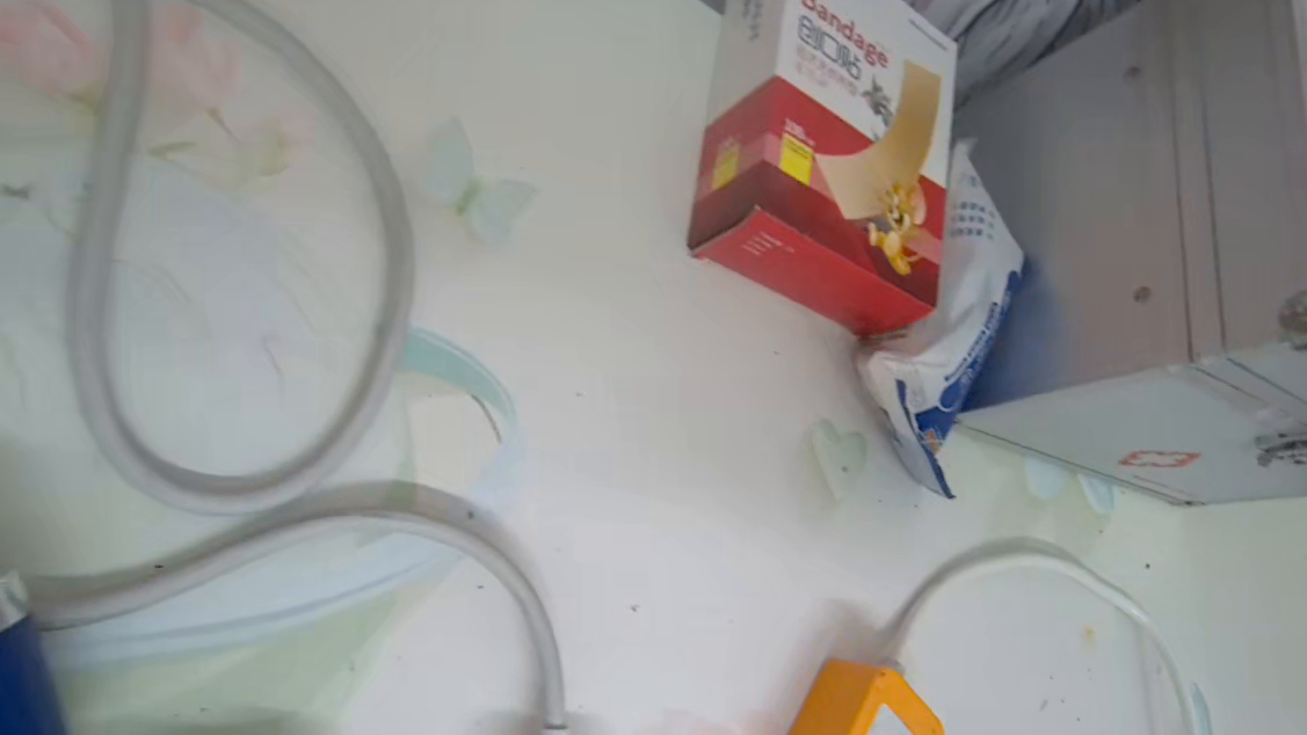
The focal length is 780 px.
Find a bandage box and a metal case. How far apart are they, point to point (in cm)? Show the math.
Bandage box: at (825, 130), depth ≈ 31.9 cm
Metal case: at (1225, 204), depth ≈ 29.3 cm
Gap in the image plane ≈ 14.9 cm
Depth gap = 31.9 − 29.3 = 2.6 cm
Distance = √(gap in the image plane² + depth gap²) = √(14.9² + 2.6²) = 15.1 cm
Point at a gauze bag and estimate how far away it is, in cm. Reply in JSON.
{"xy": [945, 347], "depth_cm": 33.3}
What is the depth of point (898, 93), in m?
0.347
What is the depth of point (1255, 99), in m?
0.291
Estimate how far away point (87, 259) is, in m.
0.220
